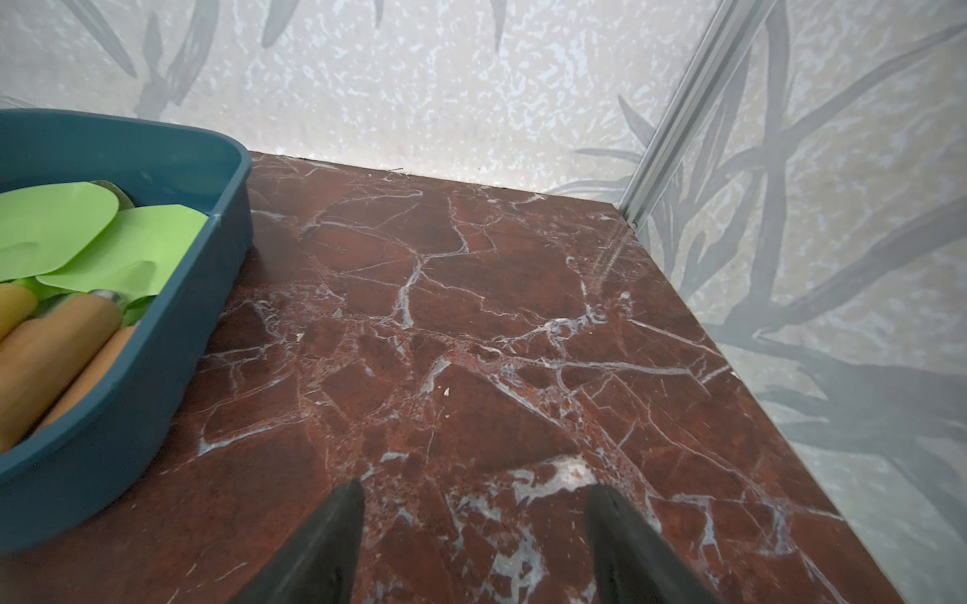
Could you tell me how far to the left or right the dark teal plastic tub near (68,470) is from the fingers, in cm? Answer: 13.7 centimeters to the left, roughly.
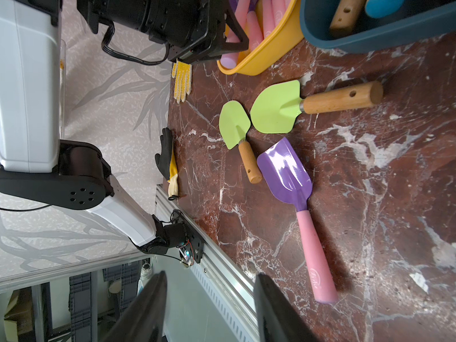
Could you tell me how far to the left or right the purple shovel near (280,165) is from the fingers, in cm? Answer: 10.8 centimeters to the right, roughly.
